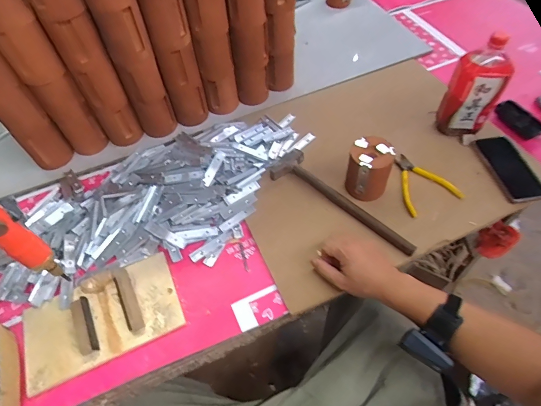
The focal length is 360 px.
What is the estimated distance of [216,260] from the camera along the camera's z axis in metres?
0.643

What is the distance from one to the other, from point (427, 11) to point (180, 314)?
1016 millimetres

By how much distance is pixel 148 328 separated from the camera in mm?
571

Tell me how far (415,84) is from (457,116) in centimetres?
12.5

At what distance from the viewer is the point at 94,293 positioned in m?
0.608

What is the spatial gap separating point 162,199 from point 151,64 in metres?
0.261

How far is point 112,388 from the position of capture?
0.527 meters

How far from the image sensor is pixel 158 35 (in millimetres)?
643

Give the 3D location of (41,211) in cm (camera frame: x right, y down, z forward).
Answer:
(-44.0, 1.6, 68.1)

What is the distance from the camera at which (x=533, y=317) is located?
1.140m

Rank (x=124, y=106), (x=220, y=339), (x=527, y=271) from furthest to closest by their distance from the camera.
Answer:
(x=527, y=271) > (x=124, y=106) > (x=220, y=339)

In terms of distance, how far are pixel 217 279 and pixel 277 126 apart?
0.367m

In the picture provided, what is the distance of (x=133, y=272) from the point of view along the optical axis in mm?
629

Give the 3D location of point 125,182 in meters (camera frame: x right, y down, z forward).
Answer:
(-0.290, -0.042, 0.709)

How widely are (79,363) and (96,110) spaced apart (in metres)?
0.470

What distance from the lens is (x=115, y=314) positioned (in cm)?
58.5

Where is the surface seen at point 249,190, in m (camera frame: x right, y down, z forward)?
(-0.042, -0.024, 0.701)

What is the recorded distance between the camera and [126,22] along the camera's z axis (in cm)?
59.4

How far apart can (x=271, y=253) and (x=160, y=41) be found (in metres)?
0.439

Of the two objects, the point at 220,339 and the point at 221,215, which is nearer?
the point at 220,339

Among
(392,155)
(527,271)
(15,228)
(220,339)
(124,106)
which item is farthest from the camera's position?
(527,271)

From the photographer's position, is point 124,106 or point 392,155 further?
point 124,106

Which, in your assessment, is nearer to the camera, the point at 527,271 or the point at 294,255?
the point at 294,255
